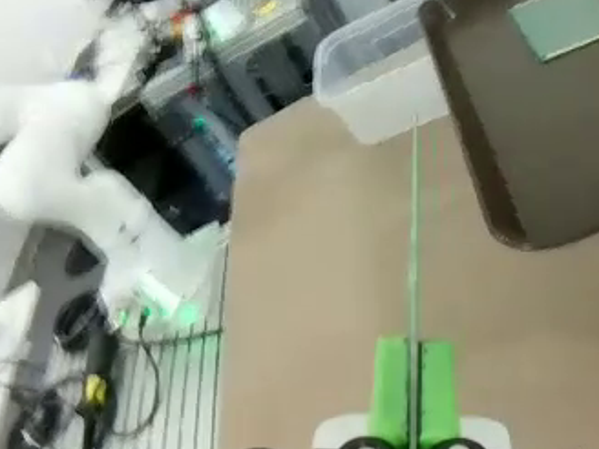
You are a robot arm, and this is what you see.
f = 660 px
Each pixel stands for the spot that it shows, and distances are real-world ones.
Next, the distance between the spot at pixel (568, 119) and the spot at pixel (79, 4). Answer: 3171 millimeters.
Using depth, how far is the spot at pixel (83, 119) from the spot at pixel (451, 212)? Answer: 604 millimeters.
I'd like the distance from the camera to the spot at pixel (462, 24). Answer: 603 millimeters.
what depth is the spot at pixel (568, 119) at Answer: 436 millimeters.
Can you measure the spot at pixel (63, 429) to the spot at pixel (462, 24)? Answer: 915 millimeters.
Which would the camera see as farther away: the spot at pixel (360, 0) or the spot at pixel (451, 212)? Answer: The spot at pixel (360, 0).
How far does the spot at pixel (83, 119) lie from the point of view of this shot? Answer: 988 millimeters.
